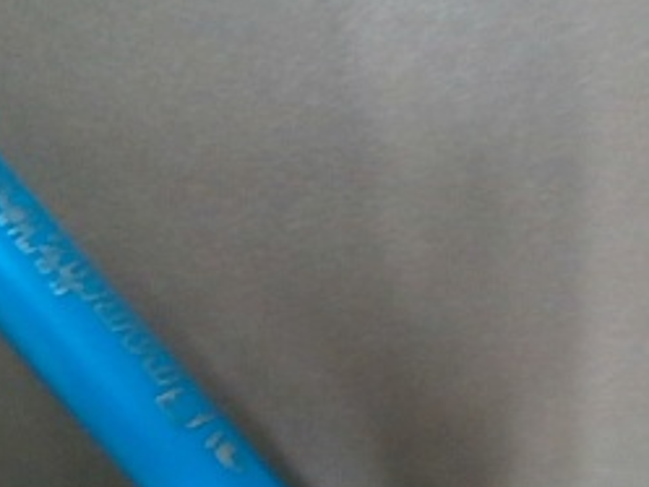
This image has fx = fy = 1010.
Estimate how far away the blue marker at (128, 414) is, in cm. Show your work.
Physical size ~ 1.4 cm
Endpoints: (99, 441), (183, 367)
Apparent size = sqrt((183 - 99)**2 + (441 - 367)**2) = 112 px
Distance = focal length * physical size / apparent size = 1010 * 1.4 / 112 = 12.6 cm
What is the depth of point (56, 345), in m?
0.124
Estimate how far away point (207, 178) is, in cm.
14.0
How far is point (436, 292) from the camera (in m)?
0.145
